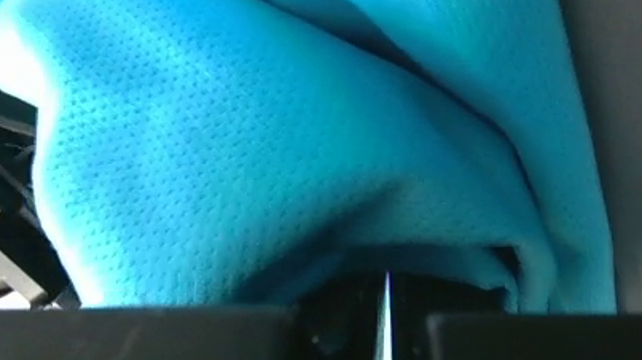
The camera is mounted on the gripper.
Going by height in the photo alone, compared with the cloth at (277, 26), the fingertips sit lower.
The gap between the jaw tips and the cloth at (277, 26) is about 7 cm.
